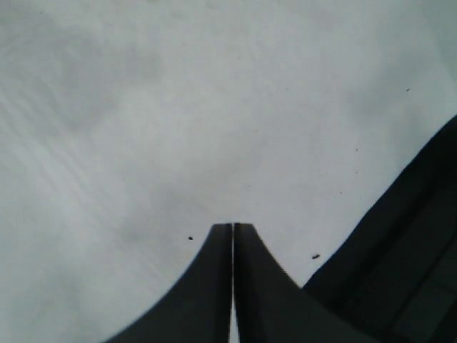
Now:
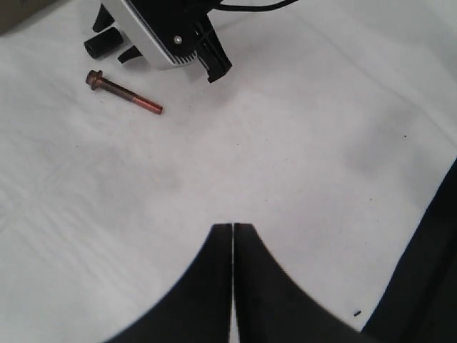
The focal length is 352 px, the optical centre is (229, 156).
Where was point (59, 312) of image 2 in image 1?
[3, 214]
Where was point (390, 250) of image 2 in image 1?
[360, 203]
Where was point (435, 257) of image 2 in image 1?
[396, 216]
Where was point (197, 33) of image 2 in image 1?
moved
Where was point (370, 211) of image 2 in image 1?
[354, 163]
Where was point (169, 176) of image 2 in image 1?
[155, 82]
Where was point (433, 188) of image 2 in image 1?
[415, 150]
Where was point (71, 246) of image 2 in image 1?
[24, 142]
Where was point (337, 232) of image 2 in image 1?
[317, 178]
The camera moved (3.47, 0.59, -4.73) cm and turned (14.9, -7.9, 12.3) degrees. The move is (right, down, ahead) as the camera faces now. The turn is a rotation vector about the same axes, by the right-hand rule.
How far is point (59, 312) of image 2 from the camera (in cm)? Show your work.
In image 1: (3, 214)
Lens distortion: small
Without the rotation = (3, 214) rotated by (-14.9, 7.9, -12.3) degrees = (76, 350)
Disparity in y = 350 - 312 = 38 px
Pixels from centre = 350 - 156 = 194 px
Depth = (focal length * move down - pixels from centre * move ahead) / disparity = (352 * 0.59 - 194 * (-4.73)) / 38 = (207.68 - (-917.62)) / 38 = 1125.3 / 38 = 29.6 cm
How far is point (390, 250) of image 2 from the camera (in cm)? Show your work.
In image 1: (360, 203)
Lens distortion: small
Without the rotation = (360, 203) rotated by (-14.9, 7.9, -12.3) degrees = (448, 268)
Disparity in x = 448 - 390 = 58 px
Pixels from centre = 448 - 229 = 219 px
Depth = (focal length * move right - pixels from centre * move ahead) / disparity = (352 * 3.47 - 219 * (-4.73)) / 58 = (1221.44 - (-1035.87)) / 58 = 2257.31 / 58 = 38.9 cm
